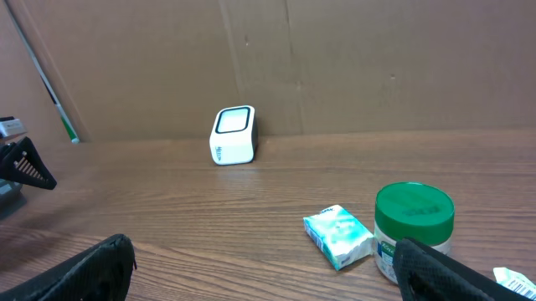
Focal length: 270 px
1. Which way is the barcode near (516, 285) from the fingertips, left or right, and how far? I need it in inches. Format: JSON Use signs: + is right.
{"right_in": 7.7}
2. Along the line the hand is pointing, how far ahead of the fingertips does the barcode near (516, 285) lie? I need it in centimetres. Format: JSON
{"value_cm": 7.8}
